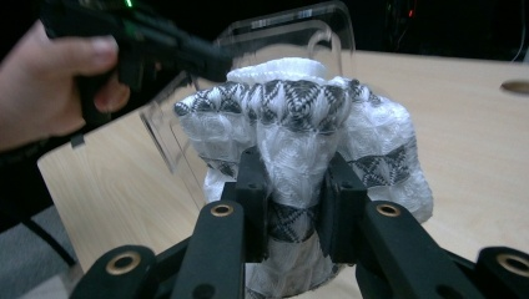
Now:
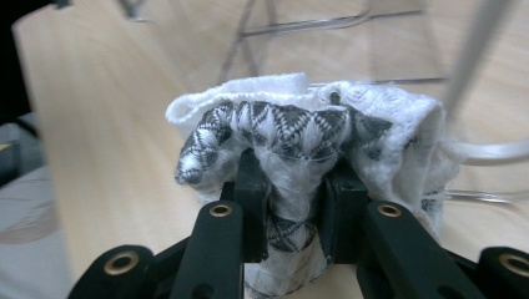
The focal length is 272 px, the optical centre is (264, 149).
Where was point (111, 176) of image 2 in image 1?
hidden
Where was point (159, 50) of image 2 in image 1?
[160, 173]
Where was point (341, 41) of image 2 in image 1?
hidden
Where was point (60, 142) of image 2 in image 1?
[89, 247]
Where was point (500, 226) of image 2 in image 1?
hidden
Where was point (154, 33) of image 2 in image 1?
[154, 161]
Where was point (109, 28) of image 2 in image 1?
[118, 159]
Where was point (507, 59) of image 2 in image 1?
hidden
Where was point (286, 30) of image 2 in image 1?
hidden
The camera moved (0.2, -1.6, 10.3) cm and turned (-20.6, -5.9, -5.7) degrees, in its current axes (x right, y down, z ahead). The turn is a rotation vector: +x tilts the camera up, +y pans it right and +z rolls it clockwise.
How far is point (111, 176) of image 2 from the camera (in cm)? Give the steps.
Same point in image 1: hidden, so can't triangulate
Depth ≈ 17.3 cm
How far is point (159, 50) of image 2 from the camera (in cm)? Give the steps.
Same point in image 1: (160, 173)
Lens distortion: small
Corrected for the turn = (160, 173) rotated by (20.6, 5.9, 5.7) degrees = (191, 65)
Parallax in x = 191 − 159 = 32 px
Pixels from centre = 191 − 264 = -73 px
Depth = (focal length × move right − pixels from centre × move ahead) / parallax = (272 × 0.2 − (-73) × 10.3) / 32 = (54.4 − (-751.9)) / 32 = 806.3 / 32 = 25.2 cm
